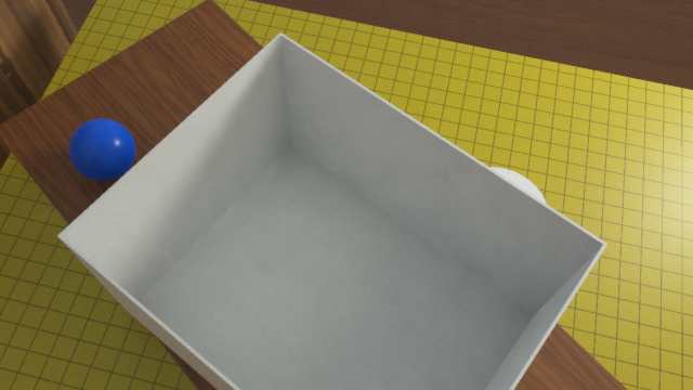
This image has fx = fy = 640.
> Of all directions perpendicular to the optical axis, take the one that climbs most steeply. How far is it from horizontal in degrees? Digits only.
27
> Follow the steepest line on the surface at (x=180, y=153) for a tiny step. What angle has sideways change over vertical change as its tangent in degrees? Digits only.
0
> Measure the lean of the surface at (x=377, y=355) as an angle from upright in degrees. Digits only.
90
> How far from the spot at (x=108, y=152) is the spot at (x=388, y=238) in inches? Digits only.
11.9
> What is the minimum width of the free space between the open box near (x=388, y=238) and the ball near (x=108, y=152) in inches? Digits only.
4.0
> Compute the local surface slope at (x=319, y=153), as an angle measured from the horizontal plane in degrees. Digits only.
90
